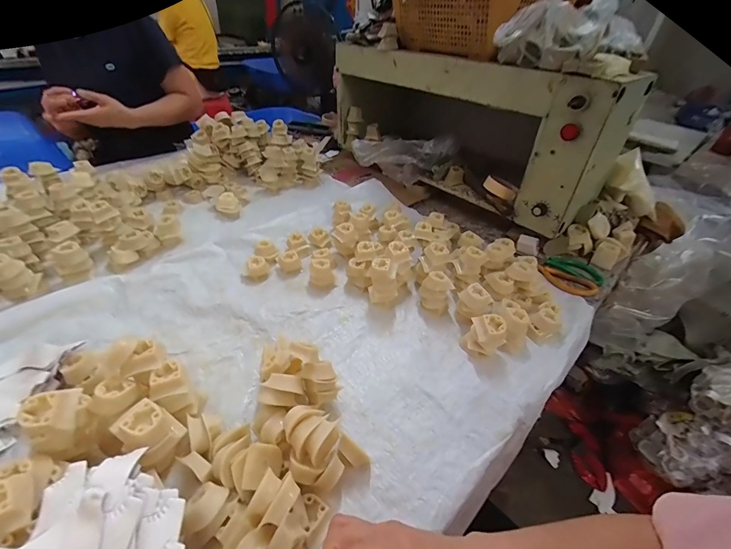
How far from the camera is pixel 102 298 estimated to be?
534mm

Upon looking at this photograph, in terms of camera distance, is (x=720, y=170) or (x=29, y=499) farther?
(x=720, y=170)

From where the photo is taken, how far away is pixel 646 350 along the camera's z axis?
103.1cm

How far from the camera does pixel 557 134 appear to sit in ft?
1.939

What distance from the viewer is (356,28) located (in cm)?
86.1

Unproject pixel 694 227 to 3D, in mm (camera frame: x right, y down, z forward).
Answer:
(997, -142, 1014)

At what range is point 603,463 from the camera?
3.554 feet

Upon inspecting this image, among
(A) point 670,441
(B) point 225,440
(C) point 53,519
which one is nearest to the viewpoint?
(C) point 53,519

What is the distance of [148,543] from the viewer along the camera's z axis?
255 millimetres

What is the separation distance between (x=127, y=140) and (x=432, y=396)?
3.771 ft

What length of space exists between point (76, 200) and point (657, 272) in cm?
153.5

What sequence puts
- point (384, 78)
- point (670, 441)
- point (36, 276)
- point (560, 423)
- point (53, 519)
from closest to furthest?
point (53, 519) → point (36, 276) → point (384, 78) → point (670, 441) → point (560, 423)

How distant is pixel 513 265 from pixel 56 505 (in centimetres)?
62.4

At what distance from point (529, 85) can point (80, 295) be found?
83.1 cm

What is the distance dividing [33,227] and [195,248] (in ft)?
0.921

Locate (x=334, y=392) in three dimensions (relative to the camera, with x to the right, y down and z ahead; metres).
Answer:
(-0.039, 0.144, 0.410)

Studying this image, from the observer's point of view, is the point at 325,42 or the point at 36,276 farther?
the point at 325,42

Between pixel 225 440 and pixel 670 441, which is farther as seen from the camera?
pixel 670 441

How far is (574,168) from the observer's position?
608 mm

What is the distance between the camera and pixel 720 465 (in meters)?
0.903

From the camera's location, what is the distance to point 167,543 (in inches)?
10.17

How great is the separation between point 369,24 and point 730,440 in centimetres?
144.5

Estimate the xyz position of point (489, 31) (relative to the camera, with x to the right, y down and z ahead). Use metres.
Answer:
(0.233, -0.454, 0.625)
